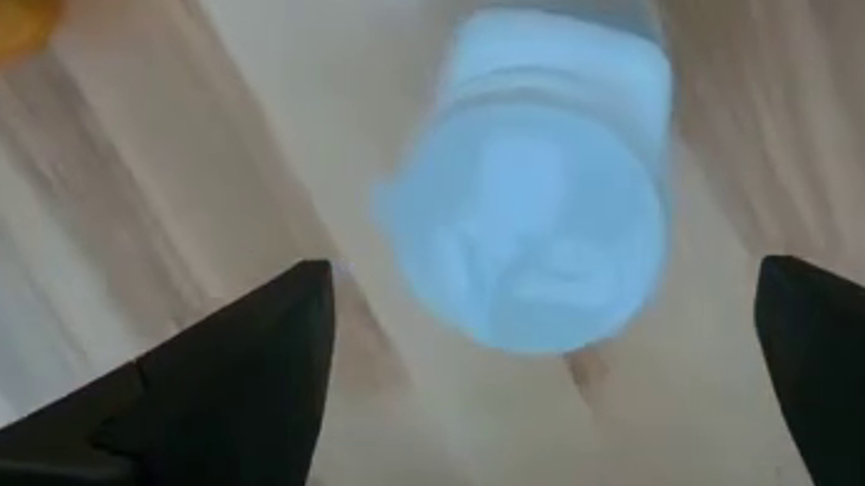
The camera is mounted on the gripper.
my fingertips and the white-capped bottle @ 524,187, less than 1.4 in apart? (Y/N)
Y
